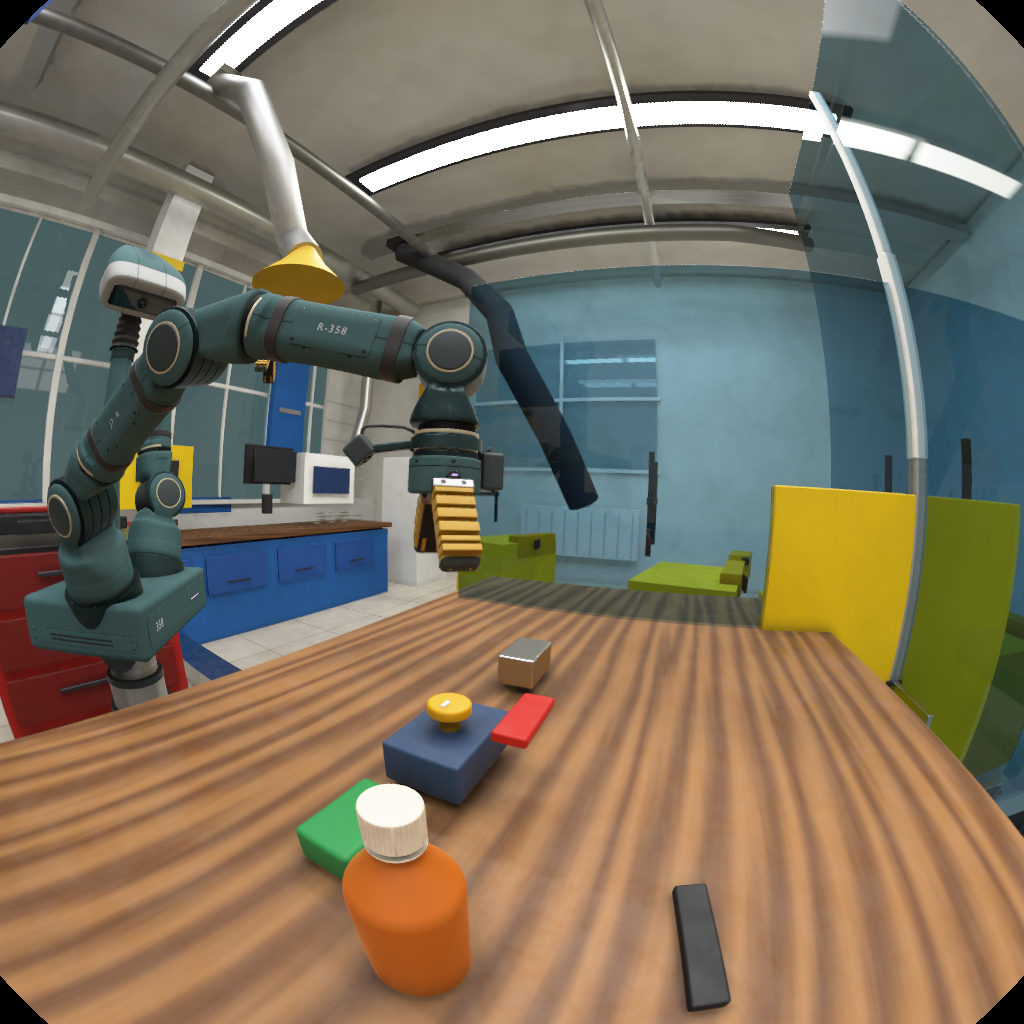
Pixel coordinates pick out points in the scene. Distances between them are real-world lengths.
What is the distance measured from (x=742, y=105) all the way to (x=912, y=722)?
12.233ft

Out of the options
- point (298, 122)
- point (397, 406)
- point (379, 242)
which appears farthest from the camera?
point (397, 406)

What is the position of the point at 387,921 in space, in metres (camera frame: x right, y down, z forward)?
(-0.059, 0.193, 0.122)

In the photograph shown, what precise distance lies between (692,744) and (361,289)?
5621 millimetres

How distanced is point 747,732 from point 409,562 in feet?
15.447

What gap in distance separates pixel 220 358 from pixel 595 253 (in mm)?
5478

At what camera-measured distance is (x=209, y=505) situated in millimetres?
3909

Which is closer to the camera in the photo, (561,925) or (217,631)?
(561,925)

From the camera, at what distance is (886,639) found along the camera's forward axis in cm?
74.1

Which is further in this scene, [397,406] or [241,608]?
[397,406]

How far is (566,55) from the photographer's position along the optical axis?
5.386ft

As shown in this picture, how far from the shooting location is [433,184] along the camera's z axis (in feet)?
10.780

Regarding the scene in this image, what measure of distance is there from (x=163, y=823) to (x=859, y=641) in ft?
4.420

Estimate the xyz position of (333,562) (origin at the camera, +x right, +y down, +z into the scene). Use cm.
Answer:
(-170.8, 48.3, 371.9)

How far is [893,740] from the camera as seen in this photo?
338 millimetres

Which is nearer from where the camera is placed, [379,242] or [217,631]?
[217,631]

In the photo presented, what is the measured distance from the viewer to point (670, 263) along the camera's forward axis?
458.1 cm

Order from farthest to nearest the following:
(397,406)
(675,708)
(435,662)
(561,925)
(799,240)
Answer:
(397,406) > (799,240) > (435,662) > (675,708) > (561,925)

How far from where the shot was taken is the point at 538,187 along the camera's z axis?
3348 millimetres

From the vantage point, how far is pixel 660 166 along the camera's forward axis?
109.83 inches

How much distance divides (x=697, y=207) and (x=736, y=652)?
15.163 ft

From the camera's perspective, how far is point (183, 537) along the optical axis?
7.556 ft

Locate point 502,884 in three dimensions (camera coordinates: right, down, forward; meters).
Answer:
(-0.008, 0.301, 0.242)
